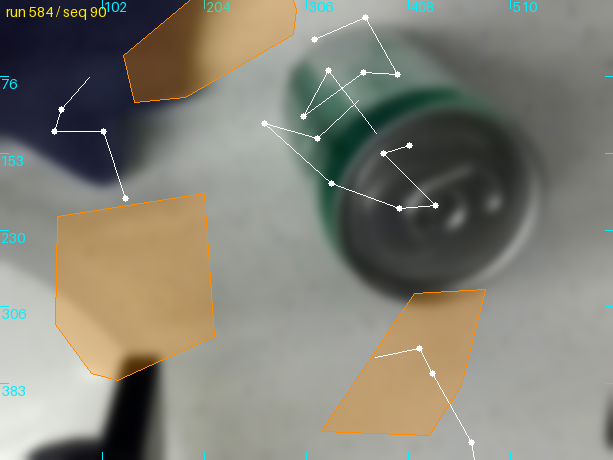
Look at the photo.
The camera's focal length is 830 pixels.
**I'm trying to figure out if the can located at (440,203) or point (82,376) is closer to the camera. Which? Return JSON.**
{"answer": "can located at (440,203)"}

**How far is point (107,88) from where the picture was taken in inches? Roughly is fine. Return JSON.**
{"answer_in": 11}

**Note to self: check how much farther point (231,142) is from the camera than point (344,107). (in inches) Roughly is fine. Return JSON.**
{"answer_in": 3}

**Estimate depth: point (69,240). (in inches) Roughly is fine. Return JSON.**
{"answer_in": 12}

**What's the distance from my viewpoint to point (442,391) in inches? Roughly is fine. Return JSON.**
{"answer_in": 15}

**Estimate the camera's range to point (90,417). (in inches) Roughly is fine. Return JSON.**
{"answer_in": 14}

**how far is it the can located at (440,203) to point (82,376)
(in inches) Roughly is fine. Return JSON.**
{"answer_in": 8}

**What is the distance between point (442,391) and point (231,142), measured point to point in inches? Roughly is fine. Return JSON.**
{"answer_in": 6}

